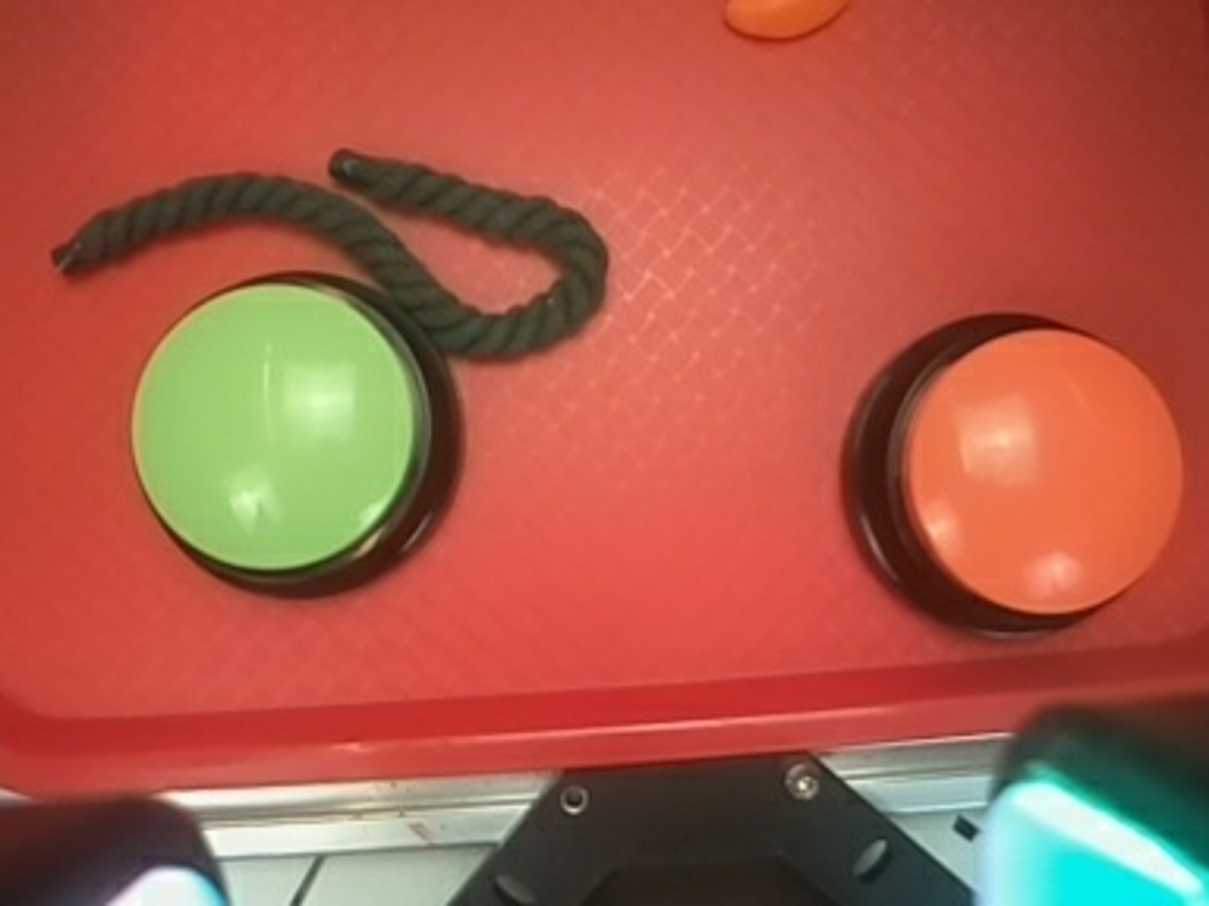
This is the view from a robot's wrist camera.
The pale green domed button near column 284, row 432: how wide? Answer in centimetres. ~7.3 cm
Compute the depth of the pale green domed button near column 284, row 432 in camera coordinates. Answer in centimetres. ~24.9 cm
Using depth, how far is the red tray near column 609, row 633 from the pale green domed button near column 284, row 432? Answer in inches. ~4.0 in
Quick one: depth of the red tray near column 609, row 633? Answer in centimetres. ~28.5 cm
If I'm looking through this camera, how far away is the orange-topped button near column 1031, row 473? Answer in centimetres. ~25.4 cm
